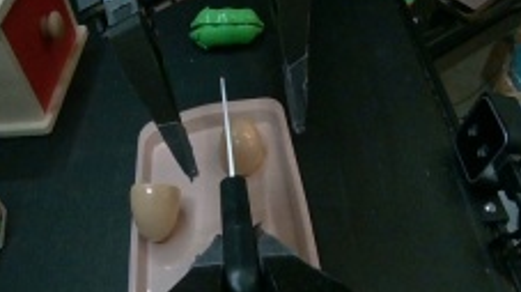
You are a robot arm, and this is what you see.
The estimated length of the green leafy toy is 3.2 inches.
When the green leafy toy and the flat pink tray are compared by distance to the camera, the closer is the flat pink tray.
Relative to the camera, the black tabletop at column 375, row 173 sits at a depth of 12.4 inches.
